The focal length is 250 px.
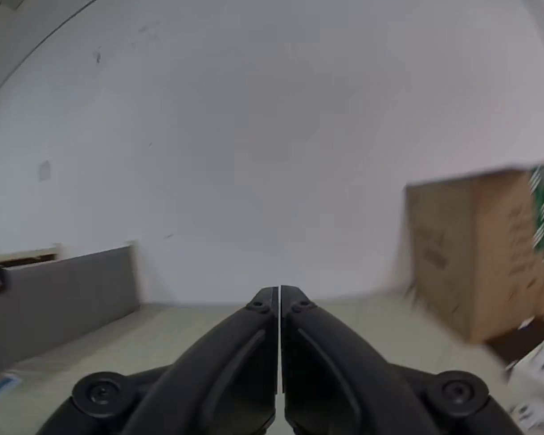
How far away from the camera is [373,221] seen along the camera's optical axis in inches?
44.93

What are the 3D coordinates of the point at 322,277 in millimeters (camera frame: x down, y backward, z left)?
(297, -1205, -245)

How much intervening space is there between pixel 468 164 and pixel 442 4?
101.2 cm

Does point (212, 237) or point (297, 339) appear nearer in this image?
point (297, 339)

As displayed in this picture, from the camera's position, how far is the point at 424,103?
102.9cm

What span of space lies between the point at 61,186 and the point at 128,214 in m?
0.827

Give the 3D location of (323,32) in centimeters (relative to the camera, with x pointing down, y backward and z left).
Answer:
(-98.5, -109.3, -27.9)

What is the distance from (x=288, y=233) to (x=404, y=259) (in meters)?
0.591

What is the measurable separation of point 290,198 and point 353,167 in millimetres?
335

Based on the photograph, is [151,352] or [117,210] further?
[117,210]

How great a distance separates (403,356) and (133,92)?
1930 millimetres

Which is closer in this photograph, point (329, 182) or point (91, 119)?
point (329, 182)

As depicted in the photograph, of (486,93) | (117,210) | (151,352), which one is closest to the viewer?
(151,352)

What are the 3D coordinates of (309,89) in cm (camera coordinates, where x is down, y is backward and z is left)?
(-63.8, -114.3, -19.0)

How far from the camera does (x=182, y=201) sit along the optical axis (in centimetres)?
132.5

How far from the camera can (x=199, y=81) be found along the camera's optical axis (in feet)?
4.133

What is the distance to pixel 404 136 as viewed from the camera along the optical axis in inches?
42.22

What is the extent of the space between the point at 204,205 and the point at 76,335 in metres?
0.921

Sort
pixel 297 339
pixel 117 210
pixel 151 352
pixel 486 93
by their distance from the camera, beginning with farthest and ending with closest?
pixel 117 210, pixel 486 93, pixel 151 352, pixel 297 339

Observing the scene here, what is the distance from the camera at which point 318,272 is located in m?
1.207

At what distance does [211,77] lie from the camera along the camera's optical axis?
124.4cm

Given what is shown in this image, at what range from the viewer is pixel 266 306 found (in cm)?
9.3

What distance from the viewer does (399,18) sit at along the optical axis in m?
0.989
